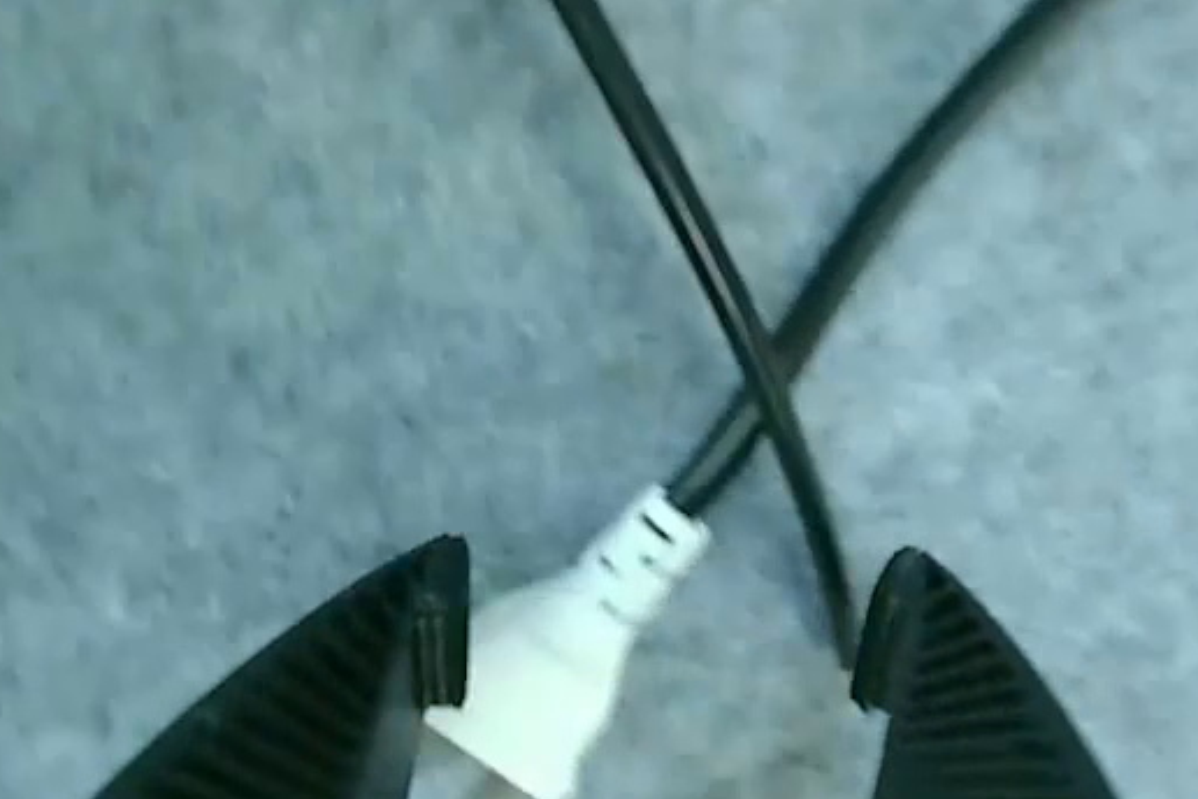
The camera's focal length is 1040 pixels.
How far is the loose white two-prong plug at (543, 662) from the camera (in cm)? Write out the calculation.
True span ≈ 3.5 cm
Edge pixels: (487, 767), (631, 499)
Apparent span = √((631 − 487)² + (767 − 499)²) = 304 px
Depth = focal length × true span / apparent span = 1040 × 3.5 / 304 = 12.0 cm
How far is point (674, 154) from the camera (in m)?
0.106
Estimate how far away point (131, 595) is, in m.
0.130
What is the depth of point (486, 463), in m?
0.123
